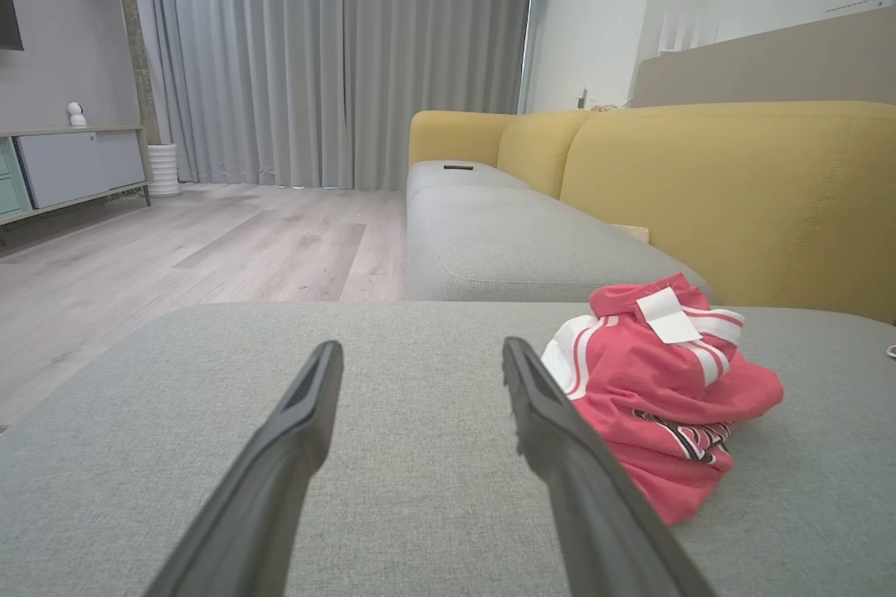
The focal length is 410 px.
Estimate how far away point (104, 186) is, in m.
2.298
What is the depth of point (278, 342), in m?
0.407
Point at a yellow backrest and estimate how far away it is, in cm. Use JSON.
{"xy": [787, 193], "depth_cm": 68.5}
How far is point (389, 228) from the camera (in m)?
2.457
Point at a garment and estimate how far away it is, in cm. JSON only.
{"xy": [662, 395], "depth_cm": 25.6}
